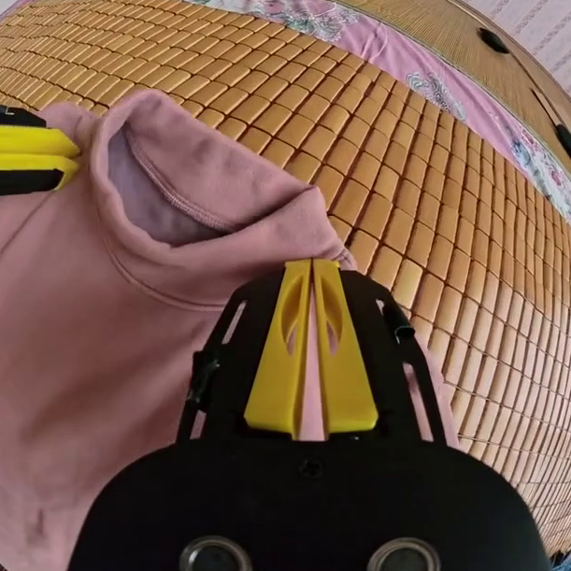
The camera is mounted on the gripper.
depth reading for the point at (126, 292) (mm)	162
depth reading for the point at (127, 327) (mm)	160
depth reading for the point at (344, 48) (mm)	263
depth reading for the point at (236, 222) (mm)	166
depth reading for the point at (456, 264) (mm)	219
